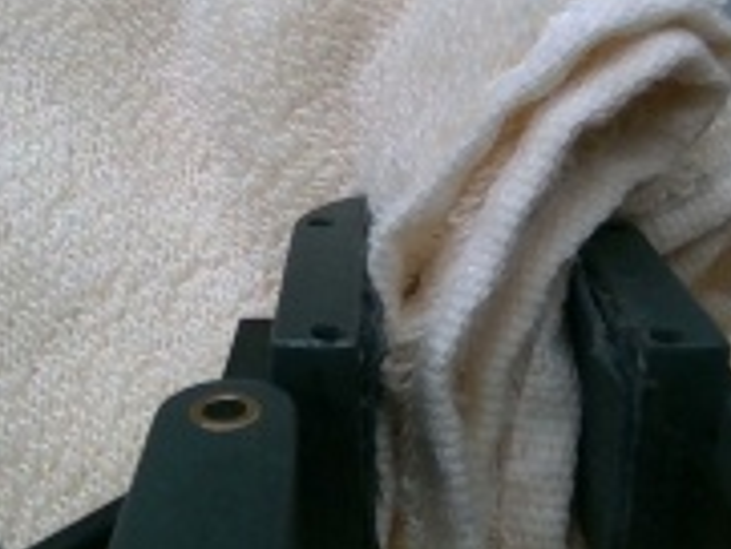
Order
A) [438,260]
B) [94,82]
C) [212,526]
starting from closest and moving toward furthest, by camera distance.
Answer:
[212,526]
[438,260]
[94,82]

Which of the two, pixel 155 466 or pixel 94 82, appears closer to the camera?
pixel 155 466

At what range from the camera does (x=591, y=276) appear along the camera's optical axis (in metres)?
0.083

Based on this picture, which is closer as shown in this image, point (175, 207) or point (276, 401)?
point (276, 401)

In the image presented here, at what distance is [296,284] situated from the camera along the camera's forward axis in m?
0.080

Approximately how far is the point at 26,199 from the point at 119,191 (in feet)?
0.035

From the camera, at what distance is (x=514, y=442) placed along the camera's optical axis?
0.272 ft

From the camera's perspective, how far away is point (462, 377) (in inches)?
3.17

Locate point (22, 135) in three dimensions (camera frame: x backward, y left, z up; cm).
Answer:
(-10.6, 4.2, 1.7)

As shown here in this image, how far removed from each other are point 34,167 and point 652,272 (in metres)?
0.071

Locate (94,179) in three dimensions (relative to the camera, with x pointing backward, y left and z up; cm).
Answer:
(-10.3, 3.2, 1.1)

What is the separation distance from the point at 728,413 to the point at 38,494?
69mm

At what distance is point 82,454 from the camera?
0.313 ft

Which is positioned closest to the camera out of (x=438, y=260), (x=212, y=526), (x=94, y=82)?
(x=212, y=526)

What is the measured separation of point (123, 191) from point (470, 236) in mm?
45

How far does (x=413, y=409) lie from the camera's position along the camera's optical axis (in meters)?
0.080

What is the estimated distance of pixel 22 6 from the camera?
0.114 meters

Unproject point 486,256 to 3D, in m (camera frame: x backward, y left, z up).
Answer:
(-0.078, -0.011, 0.002)

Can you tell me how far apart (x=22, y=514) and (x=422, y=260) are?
0.050 metres

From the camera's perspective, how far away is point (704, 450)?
0.075 meters

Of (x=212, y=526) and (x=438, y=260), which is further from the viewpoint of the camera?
(x=438, y=260)

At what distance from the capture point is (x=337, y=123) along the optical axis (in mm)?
96

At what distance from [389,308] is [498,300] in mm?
10
